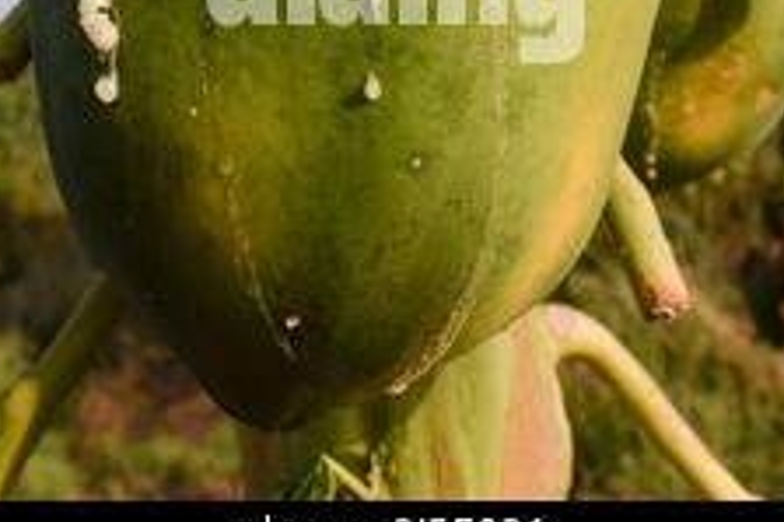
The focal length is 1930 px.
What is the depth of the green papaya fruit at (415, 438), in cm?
114.4
